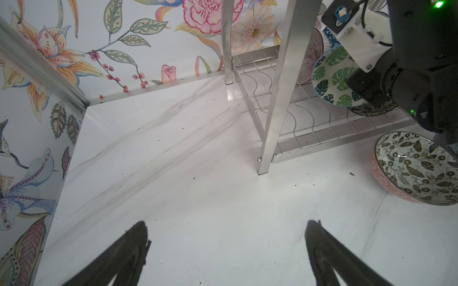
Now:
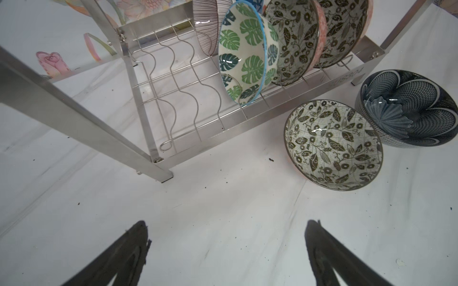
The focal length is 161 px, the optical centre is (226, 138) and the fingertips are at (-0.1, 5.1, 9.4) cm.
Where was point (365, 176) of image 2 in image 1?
[452, 197]
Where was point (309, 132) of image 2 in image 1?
[388, 156]
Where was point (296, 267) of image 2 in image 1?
[381, 265]
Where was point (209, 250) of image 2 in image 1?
[301, 235]
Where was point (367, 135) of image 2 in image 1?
[450, 166]
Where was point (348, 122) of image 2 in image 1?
[429, 154]
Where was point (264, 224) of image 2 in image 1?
[348, 224]
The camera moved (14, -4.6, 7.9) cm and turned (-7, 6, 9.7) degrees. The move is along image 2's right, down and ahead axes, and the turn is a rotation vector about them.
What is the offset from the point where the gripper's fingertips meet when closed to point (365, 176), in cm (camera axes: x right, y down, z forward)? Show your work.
In image 1: (452, 197)
Lens distortion: small
Corrected for the turn = (452, 197) rotated by (7, -6, -9.7) degrees = (408, 138)
Shift in x = 408 - 365 = 43 px
Pixels from centre = 408 - 226 = 182 px
Depth = (focal length * move right - pixels from centre * move ahead) / shift = (161 * 14 - 182 * 7.9) / 43 = (2254 - 1437.8) / 43 = 816.2 / 43 = 19.0 cm
Right of the camera ~ 16.5 cm
Down from the camera ~ 4.1 cm
Offset = (right, down, depth) - fingertips = (16.5, 4.1, 19.0) - (-0.1, 5.1, 9.4) = (16.6, -1.0, 9.6) cm
Between the fingers? no
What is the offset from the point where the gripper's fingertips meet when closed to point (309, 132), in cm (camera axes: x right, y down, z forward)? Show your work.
In image 1: (388, 156)
Lens distortion: small
Corrected for the turn = (388, 156) rotated by (7, -6, -9.7) degrees = (357, 112)
Shift in x = 357 - 309 = 48 px
Pixels from centre = 357 - 226 = 131 px
Depth = (focal length * move right - pixels from centre * move ahead) / shift = (161 * 14 - 131 * 7.9) / 48 = (2254 - 1034.9) / 48 = 1219.1 / 48 = 25.4 cm
Right of the camera = (x - centre x) * depth / focal length = (309 - 226) * 25.4 / 161 = 13.1 cm
Down from the camera = (y - centre y) * depth / focal length = (132 - 138) * 25.4 / 161 = -0.9 cm
Offset = (right, down, depth) - fingertips = (13.1, -0.9, 25.4) - (-0.1, 5.1, 9.4) = (13.2, -6.0, 16.0) cm
Between the fingers? no
